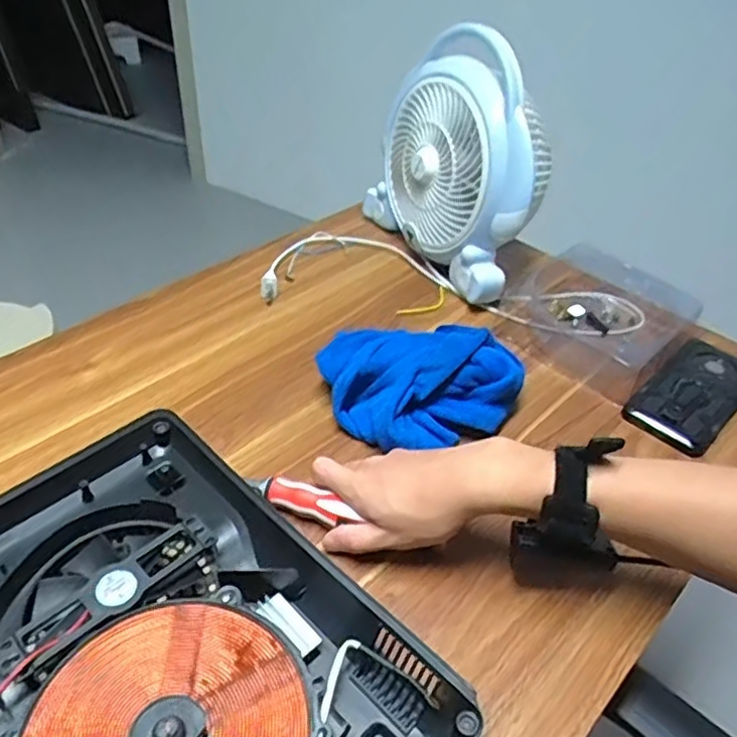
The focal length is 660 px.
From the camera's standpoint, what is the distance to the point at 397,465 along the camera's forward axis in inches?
19.14

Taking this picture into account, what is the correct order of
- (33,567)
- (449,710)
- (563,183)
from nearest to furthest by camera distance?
(449,710), (33,567), (563,183)

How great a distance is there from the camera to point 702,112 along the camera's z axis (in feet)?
1.546

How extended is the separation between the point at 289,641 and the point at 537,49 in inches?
37.34

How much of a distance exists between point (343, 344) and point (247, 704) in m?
0.332

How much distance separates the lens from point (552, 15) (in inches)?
35.88

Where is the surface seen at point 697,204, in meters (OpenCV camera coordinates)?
(0.287, -0.143, 0.572)

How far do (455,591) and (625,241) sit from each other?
0.462 m

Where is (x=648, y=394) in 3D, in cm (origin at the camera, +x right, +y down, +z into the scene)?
(27.2, 2.5, 63.7)

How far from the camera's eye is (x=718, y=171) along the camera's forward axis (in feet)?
1.626

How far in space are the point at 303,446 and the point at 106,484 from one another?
16.9 cm

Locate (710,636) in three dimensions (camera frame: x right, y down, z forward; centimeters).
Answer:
(36.8, 28.9, 70.7)

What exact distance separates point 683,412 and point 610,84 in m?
0.408

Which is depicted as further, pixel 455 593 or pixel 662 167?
pixel 662 167

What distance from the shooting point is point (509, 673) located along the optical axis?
446 mm

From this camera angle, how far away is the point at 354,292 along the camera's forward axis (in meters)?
0.806

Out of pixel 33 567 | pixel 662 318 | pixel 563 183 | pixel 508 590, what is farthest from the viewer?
pixel 563 183

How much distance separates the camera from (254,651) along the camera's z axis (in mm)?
391

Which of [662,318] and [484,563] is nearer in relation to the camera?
[484,563]

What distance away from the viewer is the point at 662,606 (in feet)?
1.633

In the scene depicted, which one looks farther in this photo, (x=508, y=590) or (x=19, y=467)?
(x=19, y=467)

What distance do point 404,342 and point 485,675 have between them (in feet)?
0.928

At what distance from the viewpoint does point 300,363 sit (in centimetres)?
69.7
